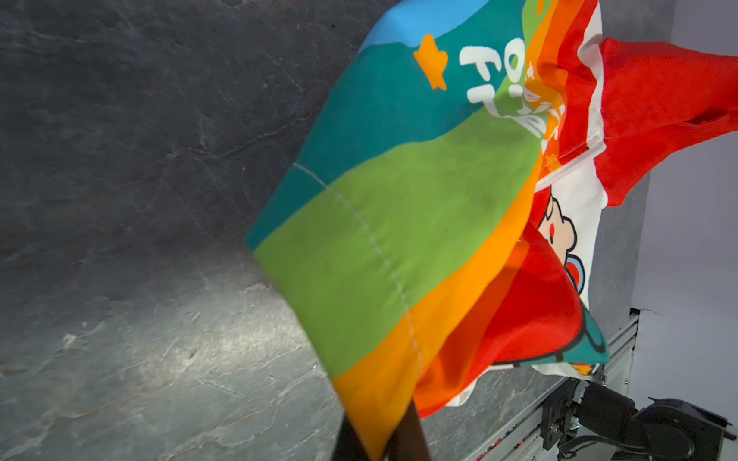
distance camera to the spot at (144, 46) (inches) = 4.6
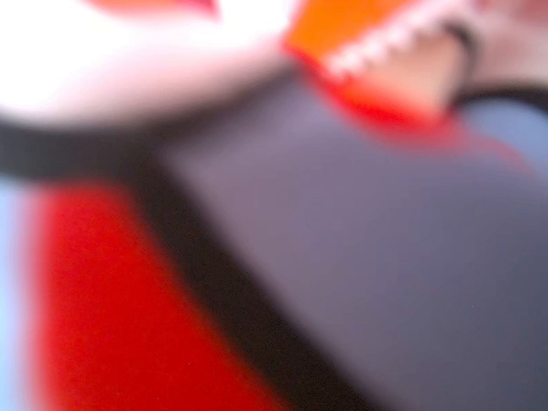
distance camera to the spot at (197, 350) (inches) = 1.6
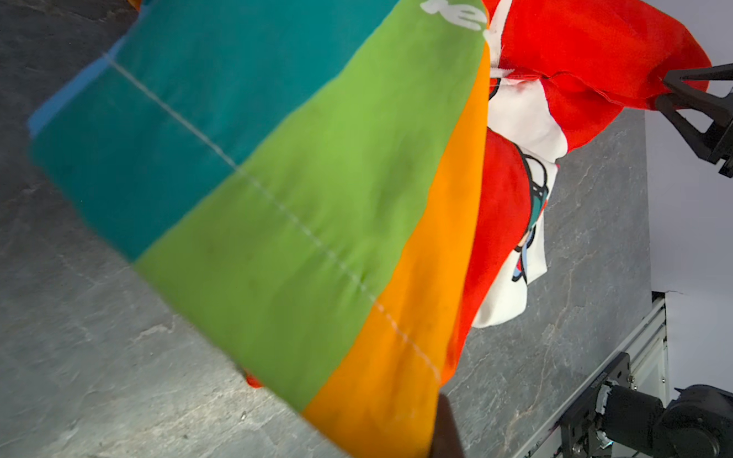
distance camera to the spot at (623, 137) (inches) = 20.1
